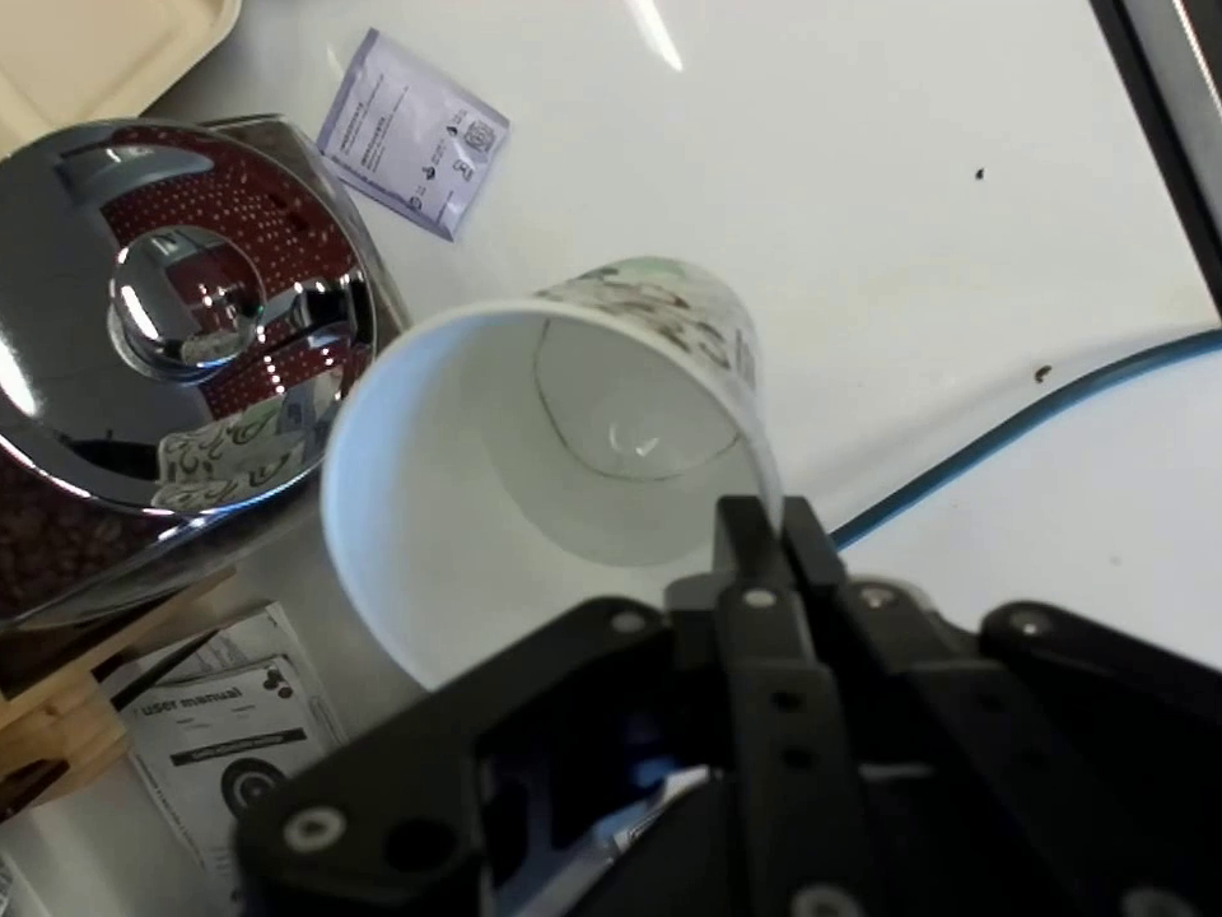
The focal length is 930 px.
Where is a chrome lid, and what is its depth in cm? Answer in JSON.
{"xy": [150, 284], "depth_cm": 30.0}
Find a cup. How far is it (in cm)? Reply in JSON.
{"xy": [546, 441], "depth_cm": 25.3}
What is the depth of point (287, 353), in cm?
31.9
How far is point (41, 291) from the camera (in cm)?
28.8
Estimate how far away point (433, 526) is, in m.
0.201
